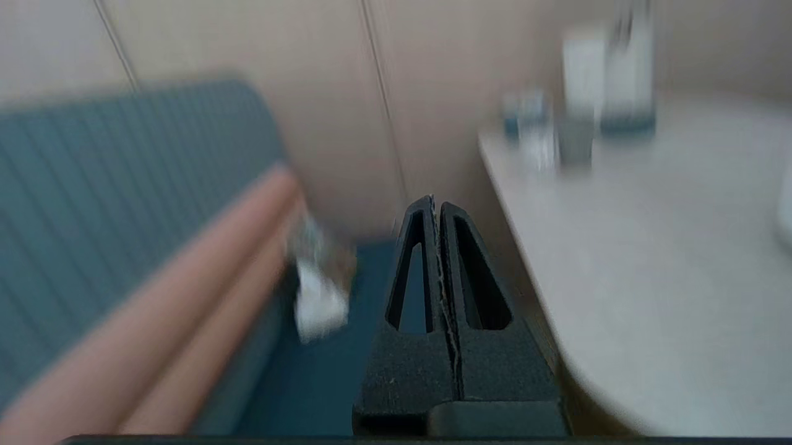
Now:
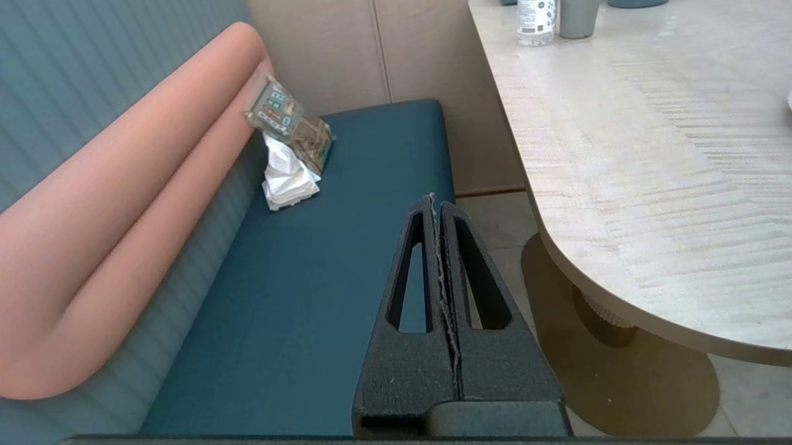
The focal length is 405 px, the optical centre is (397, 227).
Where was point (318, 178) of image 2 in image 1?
[347, 307]
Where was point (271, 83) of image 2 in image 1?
[304, 217]
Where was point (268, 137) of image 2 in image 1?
[302, 265]
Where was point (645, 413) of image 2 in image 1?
out of view
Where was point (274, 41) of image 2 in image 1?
[309, 181]
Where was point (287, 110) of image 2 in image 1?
[319, 236]
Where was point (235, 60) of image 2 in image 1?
[276, 201]
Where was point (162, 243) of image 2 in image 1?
[200, 374]
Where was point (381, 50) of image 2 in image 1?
[403, 184]
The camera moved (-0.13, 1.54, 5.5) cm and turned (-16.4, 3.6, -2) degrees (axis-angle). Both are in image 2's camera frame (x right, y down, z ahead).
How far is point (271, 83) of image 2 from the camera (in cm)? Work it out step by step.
Same point in image 1: (304, 217)
Lens distortion: small
With the camera's turn undone = (304, 217) rotated by (16.4, -3.6, 2) degrees = (274, 92)
Shift in y = 92 − 83 = 9 px, too small to triangulate
Depth by eye ≈ 118.2 cm
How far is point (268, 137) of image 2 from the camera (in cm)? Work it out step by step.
Same point in image 1: (302, 265)
Lens distortion: small
With the camera's turn undone = (302, 265) rotated by (16.4, -3.6, 2) degrees = (274, 144)
Shift in y = 144 − 137 = 7 px, too small to triangulate
Depth by eye ≈ 109.1 cm
